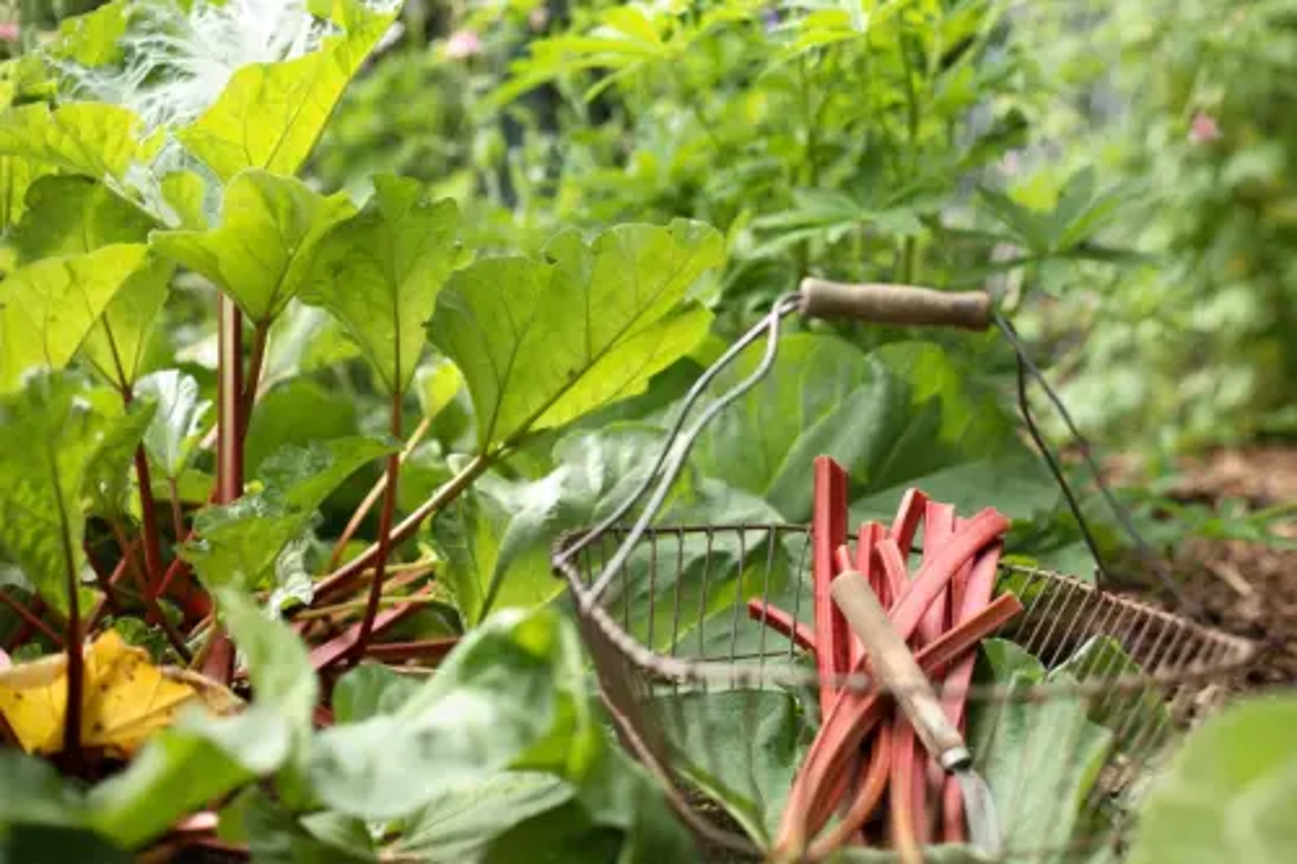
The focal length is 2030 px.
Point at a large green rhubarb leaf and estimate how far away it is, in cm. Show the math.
Location: (870, 432)
Edge pixels: (722, 413), (1036, 460)
Size in the image = √((1036 − 722)² + (460 − 413)²) = 317 px
Actual size ≈ 25.8 cm
Depth = focal length × actual size / size in the image = 2030 × 25.8 / 317 = 165.2 cm
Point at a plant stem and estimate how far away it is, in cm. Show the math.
Location: (229, 452)
Edge pixels: (219, 681), (229, 302)
Size in the image = √((229 − 219)² + (681 − 302)²) = 379 px
Actual size ≈ 25.2 cm
Depth = focal length × actual size / size in the image = 2030 × 25.2 / 379 = 135.0 cm
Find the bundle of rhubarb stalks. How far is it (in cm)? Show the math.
Location: (867, 722)
Edge pixels: (862, 841), (919, 494)
Size in the image = √((919 − 862)² + (841 − 494)²) = 352 px
Actual size ≈ 20.3 cm
Depth = focal length × actual size / size in the image = 2030 × 20.3 / 352 = 117.1 cm
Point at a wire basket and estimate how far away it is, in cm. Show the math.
Location: (771, 686)
Edge pixels: (559, 572), (1181, 732)
Size in the image = √((1181 − 559)² + (732 − 572)²) = 642 px
Actual size ≈ 37.8 cm
Depth = focal length × actual size / size in the image = 2030 × 37.8 / 642 = 119.5 cm
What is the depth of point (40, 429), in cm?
106.3
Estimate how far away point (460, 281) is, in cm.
128.0
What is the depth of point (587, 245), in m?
1.286
